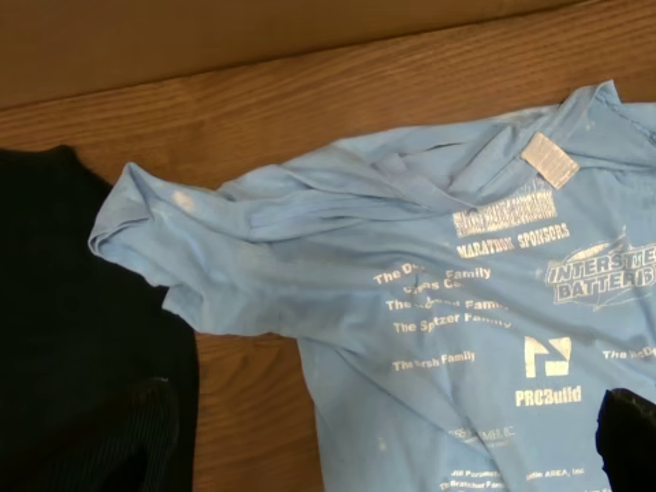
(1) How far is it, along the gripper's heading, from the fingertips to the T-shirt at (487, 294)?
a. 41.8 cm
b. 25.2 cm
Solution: b
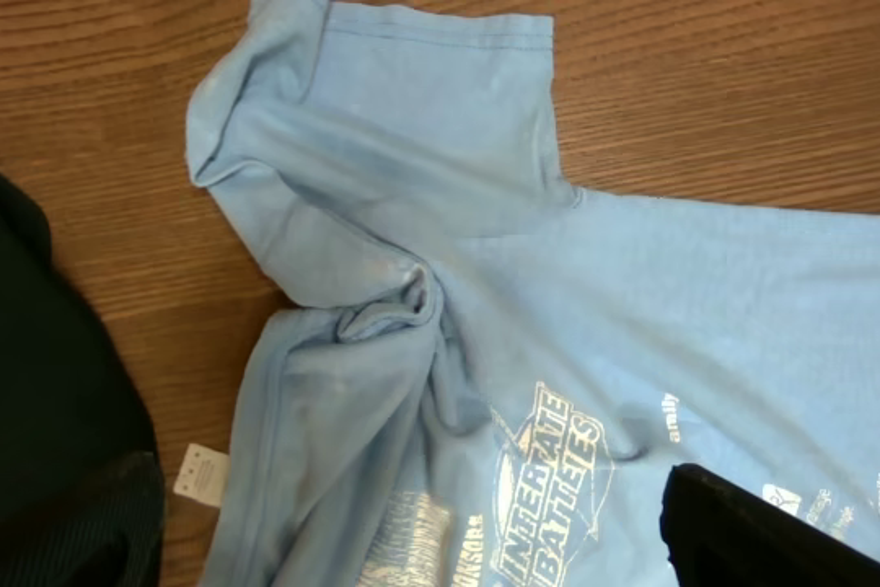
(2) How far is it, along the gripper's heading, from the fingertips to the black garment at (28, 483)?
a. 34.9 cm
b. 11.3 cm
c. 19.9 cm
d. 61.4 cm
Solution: b
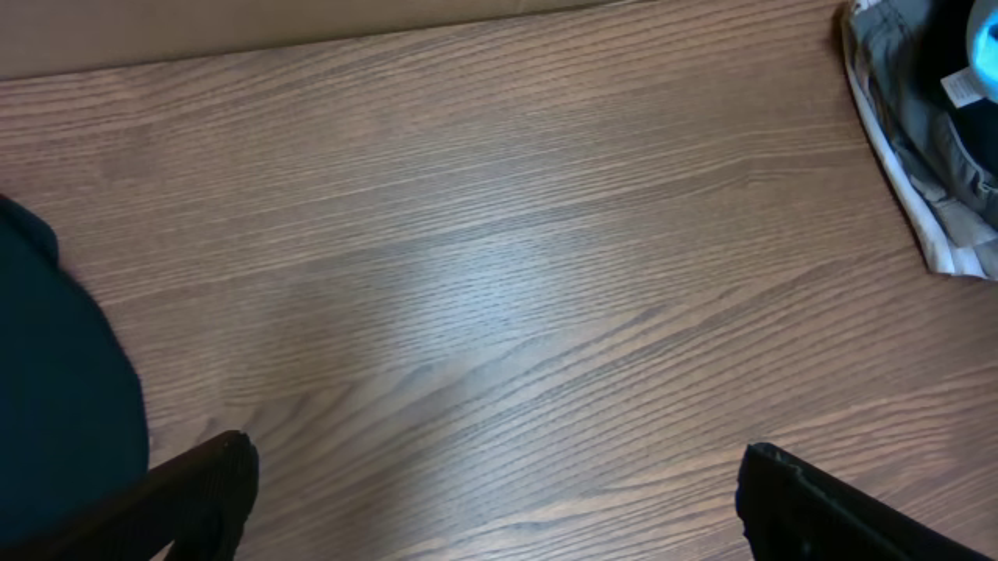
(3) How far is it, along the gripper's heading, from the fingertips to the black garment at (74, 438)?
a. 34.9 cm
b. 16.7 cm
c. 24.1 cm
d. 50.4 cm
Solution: b
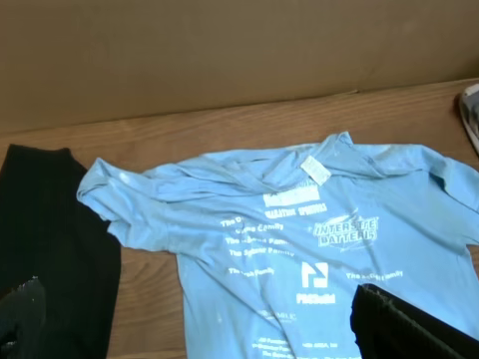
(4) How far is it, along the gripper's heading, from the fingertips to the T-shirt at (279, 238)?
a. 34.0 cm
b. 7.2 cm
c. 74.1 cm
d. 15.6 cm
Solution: a
